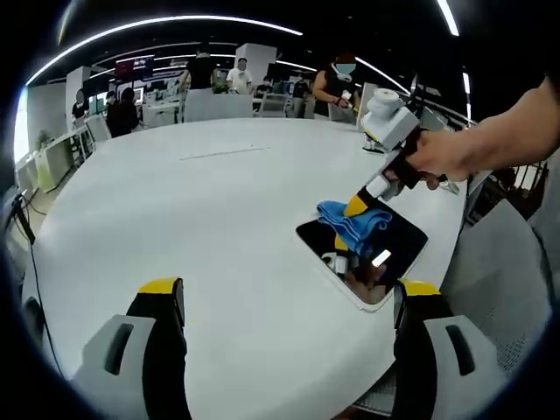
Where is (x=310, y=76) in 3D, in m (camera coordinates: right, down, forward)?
(0.643, -3.685, 4.273)

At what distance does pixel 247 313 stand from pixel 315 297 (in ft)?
0.26

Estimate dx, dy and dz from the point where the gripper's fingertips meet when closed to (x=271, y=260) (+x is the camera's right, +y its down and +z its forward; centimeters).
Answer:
(-1.8, 1.8, 10.9)

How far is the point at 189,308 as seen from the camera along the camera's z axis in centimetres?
15.9

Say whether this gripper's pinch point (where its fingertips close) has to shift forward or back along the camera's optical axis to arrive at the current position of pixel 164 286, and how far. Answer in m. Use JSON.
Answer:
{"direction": "back", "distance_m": 0.044}

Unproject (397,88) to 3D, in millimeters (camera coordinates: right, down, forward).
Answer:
(3516, -3771, 4235)

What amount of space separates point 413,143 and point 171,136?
919mm

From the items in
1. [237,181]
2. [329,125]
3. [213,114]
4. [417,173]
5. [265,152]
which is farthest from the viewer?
[329,125]

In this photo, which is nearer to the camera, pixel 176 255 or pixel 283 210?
pixel 176 255

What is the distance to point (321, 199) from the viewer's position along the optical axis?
375 mm

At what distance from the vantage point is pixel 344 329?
160mm

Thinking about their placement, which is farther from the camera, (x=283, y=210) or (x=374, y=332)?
(x=283, y=210)

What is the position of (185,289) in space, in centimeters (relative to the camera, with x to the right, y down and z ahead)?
(-11.8, 9.5, 17.7)

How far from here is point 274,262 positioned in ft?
0.76

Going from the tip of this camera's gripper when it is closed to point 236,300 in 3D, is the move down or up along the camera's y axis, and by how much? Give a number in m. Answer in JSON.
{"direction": "down", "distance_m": 0.052}

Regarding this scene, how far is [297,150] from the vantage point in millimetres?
634

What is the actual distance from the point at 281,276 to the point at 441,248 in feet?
1.07

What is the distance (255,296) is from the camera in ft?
0.62

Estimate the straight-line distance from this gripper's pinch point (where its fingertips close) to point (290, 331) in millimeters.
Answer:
82

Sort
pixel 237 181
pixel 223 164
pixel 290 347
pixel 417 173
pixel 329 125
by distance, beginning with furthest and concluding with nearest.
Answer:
pixel 329 125, pixel 223 164, pixel 237 181, pixel 417 173, pixel 290 347

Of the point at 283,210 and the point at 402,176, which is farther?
the point at 283,210

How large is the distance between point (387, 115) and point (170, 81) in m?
5.88

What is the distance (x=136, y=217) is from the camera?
256 mm

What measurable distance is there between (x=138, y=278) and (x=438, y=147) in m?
0.42

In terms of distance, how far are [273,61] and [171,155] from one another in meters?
4.85

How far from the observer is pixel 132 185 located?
339 mm

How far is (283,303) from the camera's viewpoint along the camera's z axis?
184mm
